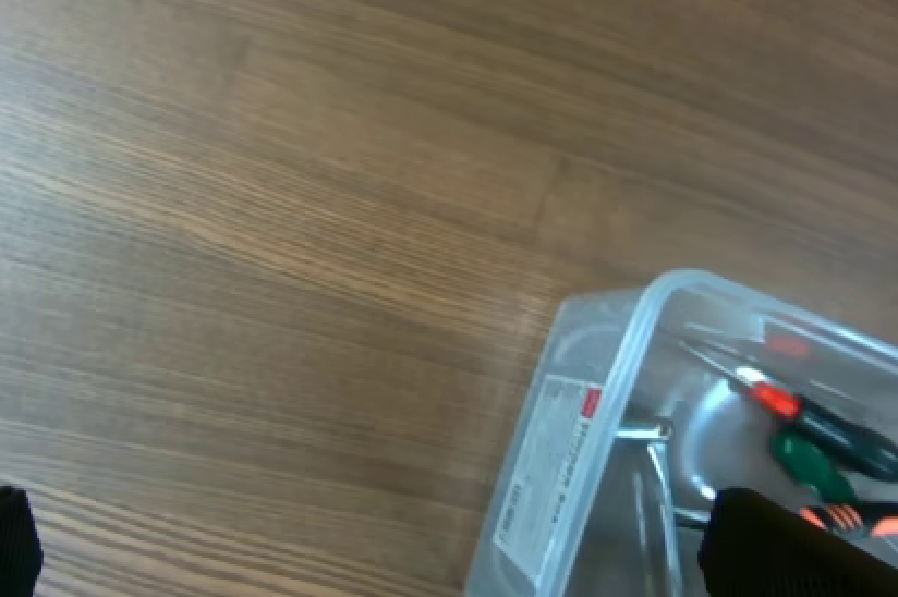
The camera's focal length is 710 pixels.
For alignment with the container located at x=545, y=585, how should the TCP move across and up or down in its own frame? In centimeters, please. Go 6.2 centimetres right and 13.9 centimetres down.
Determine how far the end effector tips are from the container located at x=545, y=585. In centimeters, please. 18.6 centimetres from the fingertips.
